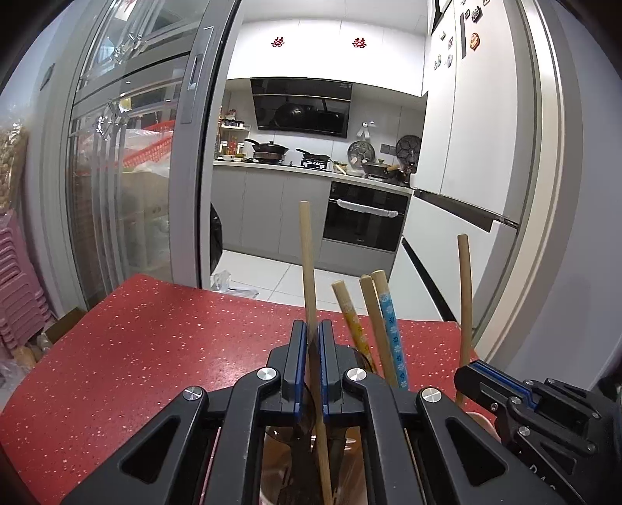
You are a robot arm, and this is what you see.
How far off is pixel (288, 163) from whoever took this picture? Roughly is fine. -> Approximately 194 cm.
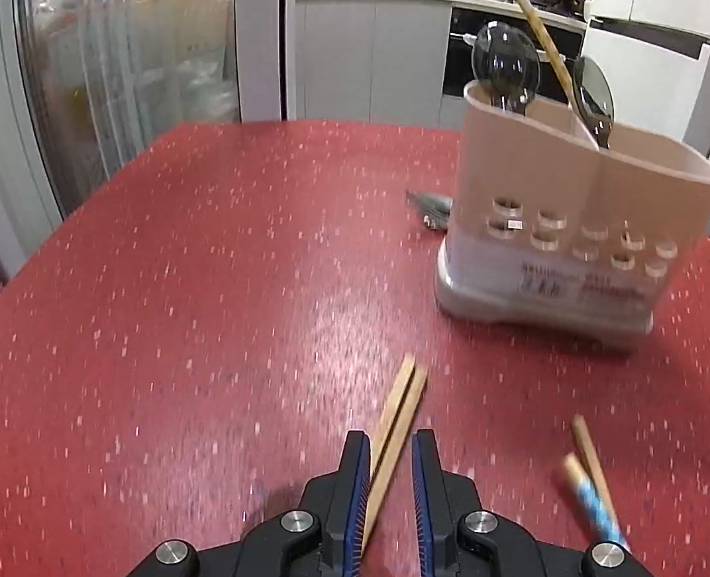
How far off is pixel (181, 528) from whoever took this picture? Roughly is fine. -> Approximately 15 cm.
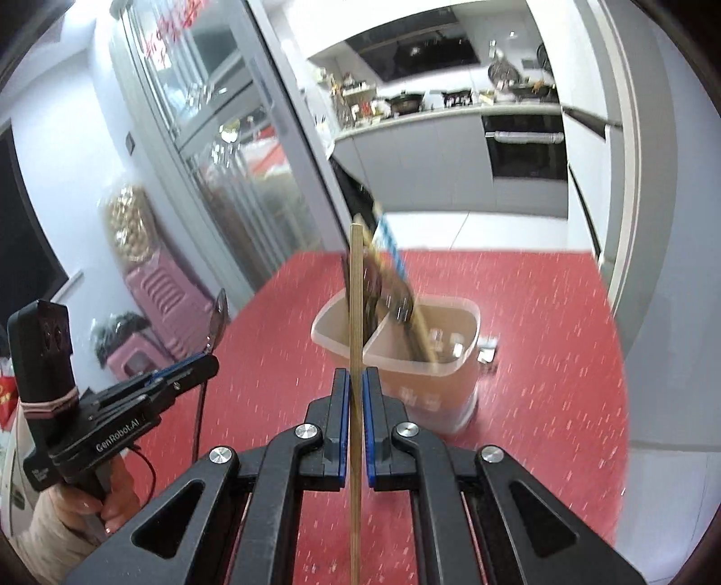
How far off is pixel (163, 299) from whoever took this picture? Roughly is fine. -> Approximately 124 cm.
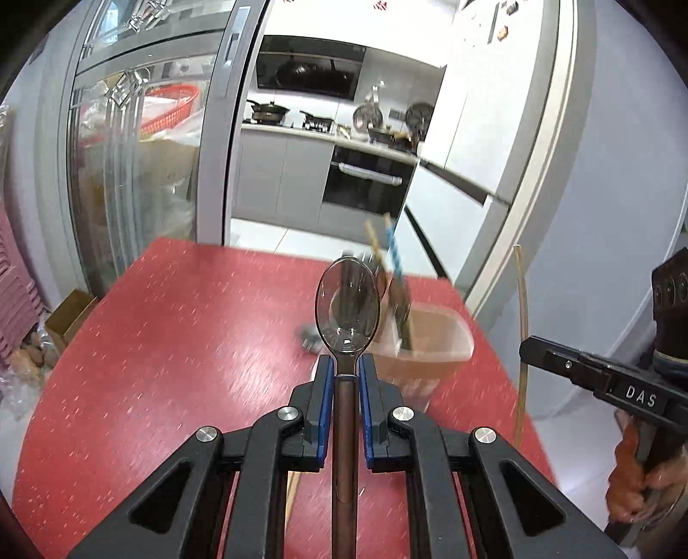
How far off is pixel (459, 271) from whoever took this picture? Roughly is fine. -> Approximately 69 cm.
